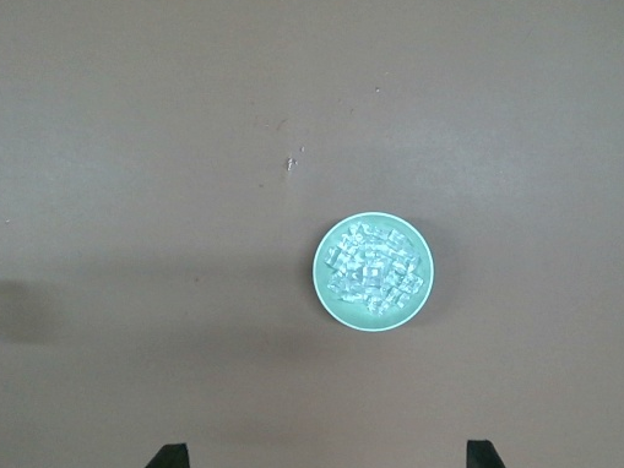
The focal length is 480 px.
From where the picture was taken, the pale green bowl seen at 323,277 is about 54.4 cm away.
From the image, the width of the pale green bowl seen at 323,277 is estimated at 13.6 cm.
